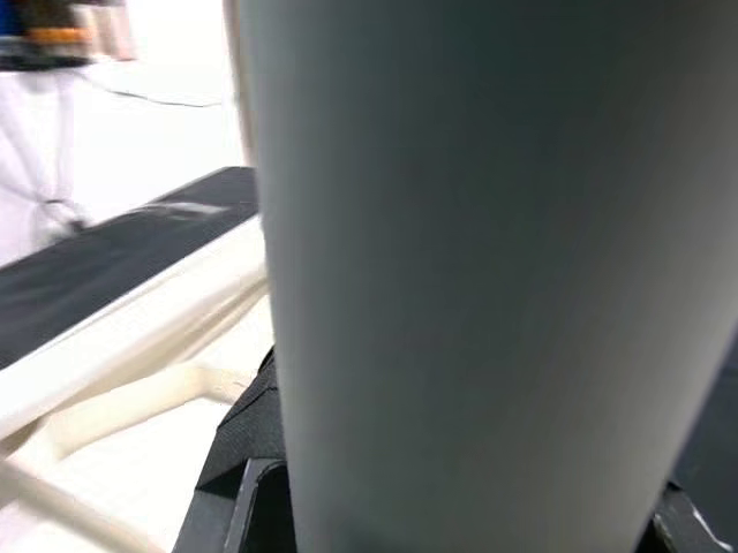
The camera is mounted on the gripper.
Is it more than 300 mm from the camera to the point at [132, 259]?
yes
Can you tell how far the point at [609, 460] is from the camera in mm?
~52 mm
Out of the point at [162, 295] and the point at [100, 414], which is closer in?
the point at [100, 414]
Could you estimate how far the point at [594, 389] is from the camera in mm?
~45 mm
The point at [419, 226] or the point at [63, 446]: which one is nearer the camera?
the point at [419, 226]
